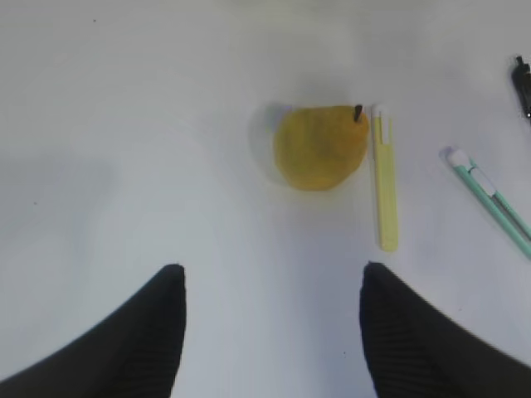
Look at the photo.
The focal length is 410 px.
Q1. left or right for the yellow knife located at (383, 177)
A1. Right.

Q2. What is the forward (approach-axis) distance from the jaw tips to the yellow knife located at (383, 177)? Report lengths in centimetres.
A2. Approx. 23.7 centimetres.

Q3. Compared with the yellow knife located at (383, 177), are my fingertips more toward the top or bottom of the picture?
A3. Bottom.

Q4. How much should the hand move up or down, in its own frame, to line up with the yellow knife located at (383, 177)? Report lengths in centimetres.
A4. 5.0 centimetres down.

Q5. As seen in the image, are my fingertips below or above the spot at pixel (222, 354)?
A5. Above.

